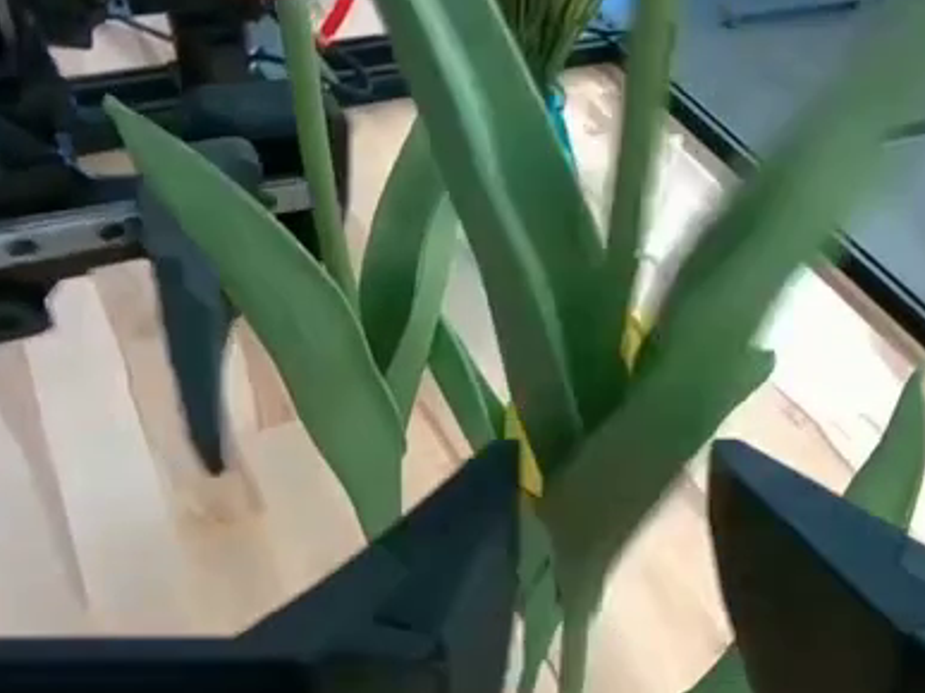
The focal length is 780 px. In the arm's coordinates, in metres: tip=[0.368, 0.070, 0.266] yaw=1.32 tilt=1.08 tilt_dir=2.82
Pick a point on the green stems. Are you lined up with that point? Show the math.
Green stems: pixel (562, 316)
Where the gripper would land, going straight down: (613, 527)
Offset right in the picture ≈ -0.012 m
Offset up in the picture ≈ 0.019 m
Picture right, in the arm's axes = (cos(yaw), sin(yaw)) = (cos(1.32), sin(1.32)) = (0.248, 0.969)
Picture up, in the arm's axes = (-sin(yaw), cos(yaw)) = (-0.969, 0.248)
Move = offset right · picture right + offset up · picture up = -0.012 · (0.248, 0.969) + 0.019 · (-0.969, 0.248) = (-0.021, -0.007) m
New position = tip + move = (0.368, 0.070) + (-0.021, -0.007) = (0.347, 0.063) m
Length of the move = √((-0.021)² + (-0.007)²) = 0.022 m
Lined up (within 0.02 m)? 0.022 ≥ 0.02, so no
